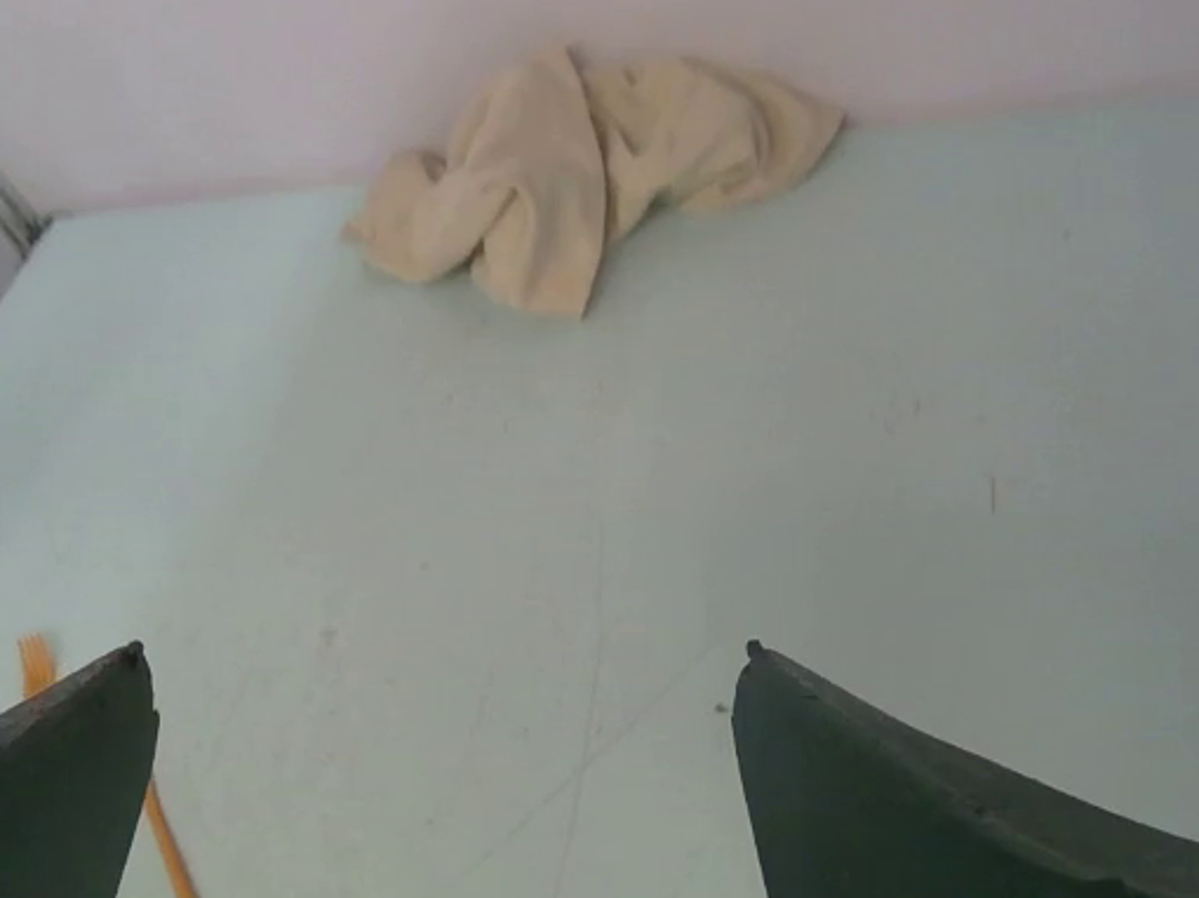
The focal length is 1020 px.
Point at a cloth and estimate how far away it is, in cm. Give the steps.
Location: (593, 142)
Endpoints: (403, 278), (742, 71)
Apparent size = sqrt((742 - 403)**2 + (278 - 71)**2) = 397 px
Real size ~ 27.8 cm
Depth = focal length * real size / apparent size = 1020 * 27.8 / 397 = 71.4 cm
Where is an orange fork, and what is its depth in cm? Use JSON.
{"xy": [184, 894], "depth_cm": 54.8}
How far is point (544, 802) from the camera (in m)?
0.512
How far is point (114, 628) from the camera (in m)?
0.680
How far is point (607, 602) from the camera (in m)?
0.563
